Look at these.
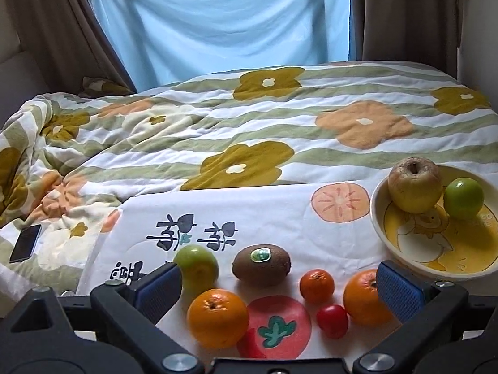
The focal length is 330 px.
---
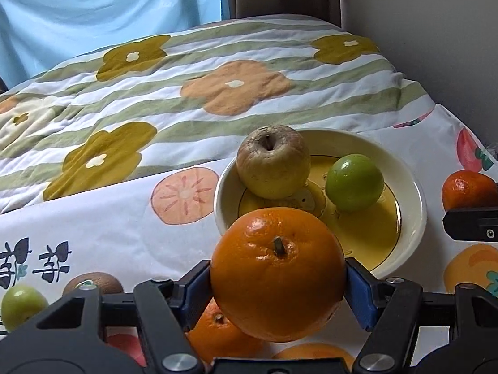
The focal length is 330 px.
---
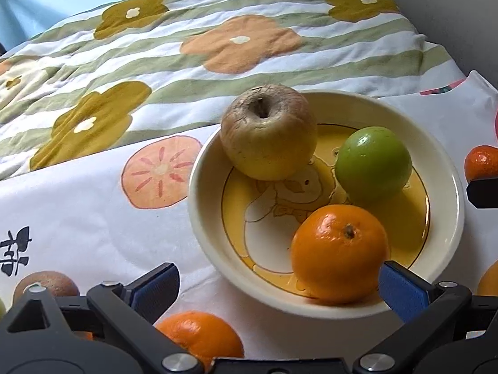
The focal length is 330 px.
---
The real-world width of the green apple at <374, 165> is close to 5.4 cm.
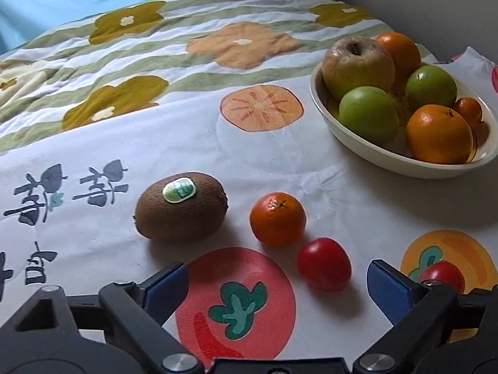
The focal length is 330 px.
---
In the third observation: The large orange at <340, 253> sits 17.7 cm from the camera.
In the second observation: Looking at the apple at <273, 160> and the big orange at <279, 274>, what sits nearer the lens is the big orange.
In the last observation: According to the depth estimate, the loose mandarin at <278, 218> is 21.0 cm from the camera.
